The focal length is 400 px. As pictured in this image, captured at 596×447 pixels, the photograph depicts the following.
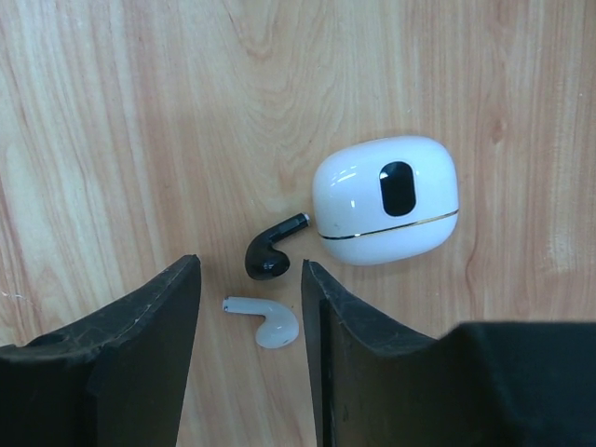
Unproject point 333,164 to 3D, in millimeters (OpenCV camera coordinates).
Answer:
(12, -21, 142)

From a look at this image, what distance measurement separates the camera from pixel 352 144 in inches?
6.22

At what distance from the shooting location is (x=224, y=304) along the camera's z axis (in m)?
0.157

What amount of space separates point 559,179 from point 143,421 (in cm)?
18.7

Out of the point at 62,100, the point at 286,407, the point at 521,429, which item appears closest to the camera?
the point at 521,429

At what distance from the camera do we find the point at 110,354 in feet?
0.206

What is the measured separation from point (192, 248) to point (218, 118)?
0.164 ft

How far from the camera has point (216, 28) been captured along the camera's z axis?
0.453 feet

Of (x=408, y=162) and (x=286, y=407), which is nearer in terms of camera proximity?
(x=408, y=162)

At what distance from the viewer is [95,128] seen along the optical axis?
0.446ft

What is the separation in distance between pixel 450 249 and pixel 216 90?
117 millimetres

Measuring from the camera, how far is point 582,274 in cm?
19.6

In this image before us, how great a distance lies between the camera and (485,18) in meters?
0.159

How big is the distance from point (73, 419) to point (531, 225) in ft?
0.618

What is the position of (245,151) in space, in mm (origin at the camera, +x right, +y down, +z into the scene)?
(-20, -27, 149)

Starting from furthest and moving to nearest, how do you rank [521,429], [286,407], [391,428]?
[286,407]
[391,428]
[521,429]

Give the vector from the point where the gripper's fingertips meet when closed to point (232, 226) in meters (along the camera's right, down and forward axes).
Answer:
(-0.007, -0.016, 0.006)

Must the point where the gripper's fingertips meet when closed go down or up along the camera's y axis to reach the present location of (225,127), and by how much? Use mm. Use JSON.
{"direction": "up", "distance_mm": 53}

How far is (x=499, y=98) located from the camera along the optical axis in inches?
6.59

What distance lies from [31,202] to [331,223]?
0.108 meters

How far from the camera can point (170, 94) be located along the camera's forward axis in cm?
13.9

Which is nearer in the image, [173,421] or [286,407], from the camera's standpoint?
[173,421]

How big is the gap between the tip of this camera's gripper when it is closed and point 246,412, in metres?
0.070

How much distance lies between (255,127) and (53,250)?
0.290 feet

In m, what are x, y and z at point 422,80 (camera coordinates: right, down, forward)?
(0.048, -0.056, 0.159)

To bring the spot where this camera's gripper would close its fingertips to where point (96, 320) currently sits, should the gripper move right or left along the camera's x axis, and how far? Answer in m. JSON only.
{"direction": "left", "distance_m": 0.026}

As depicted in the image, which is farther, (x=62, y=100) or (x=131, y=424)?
(x=62, y=100)
